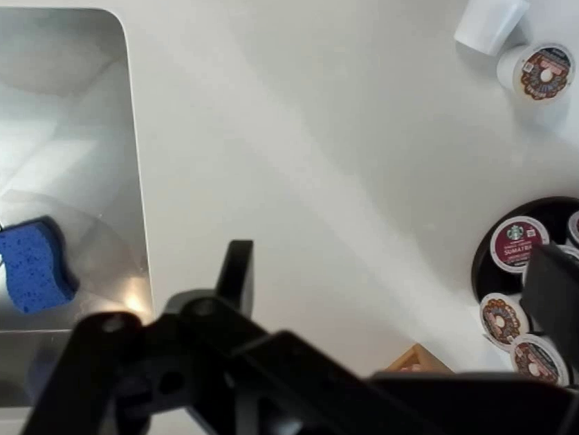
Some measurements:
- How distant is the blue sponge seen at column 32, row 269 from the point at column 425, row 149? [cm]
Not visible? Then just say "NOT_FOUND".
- 39.5 cm
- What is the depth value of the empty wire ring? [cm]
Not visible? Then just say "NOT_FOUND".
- NOT_FOUND
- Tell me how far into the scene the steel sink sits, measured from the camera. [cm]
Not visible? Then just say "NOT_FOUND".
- 44.3 cm
